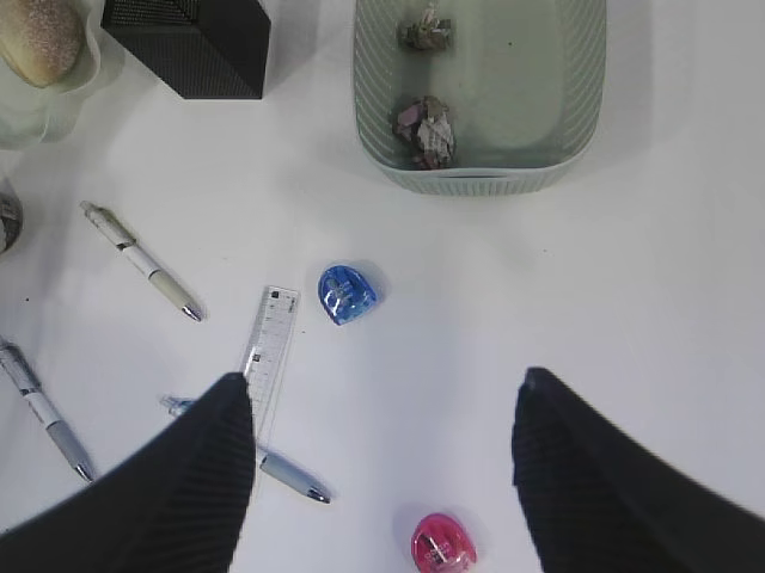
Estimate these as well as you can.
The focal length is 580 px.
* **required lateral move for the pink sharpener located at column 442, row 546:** Right.
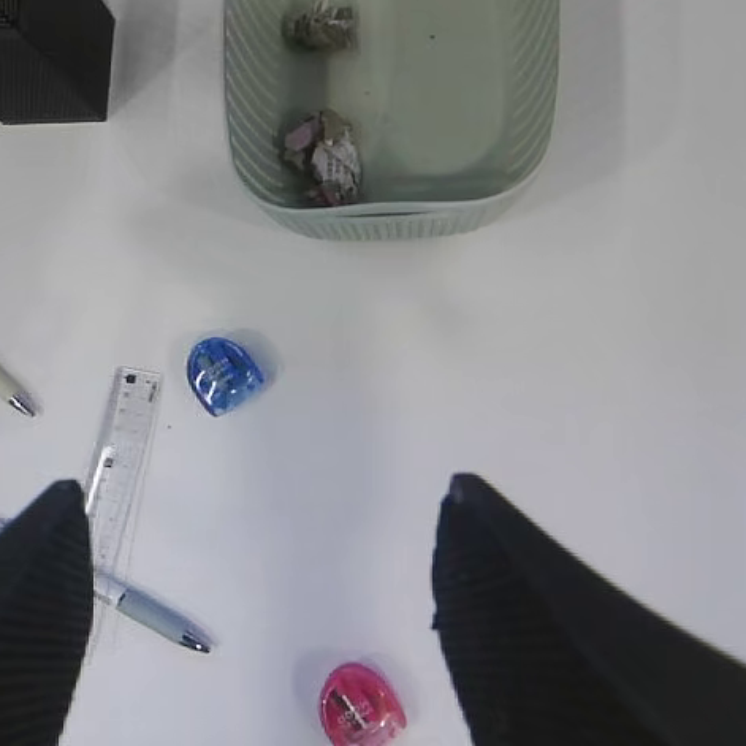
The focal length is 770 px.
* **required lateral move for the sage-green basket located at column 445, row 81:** Right.
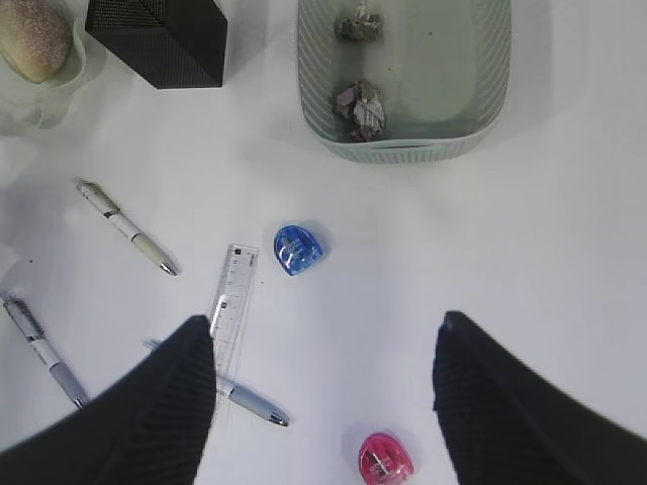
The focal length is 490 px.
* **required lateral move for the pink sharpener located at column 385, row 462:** Right.
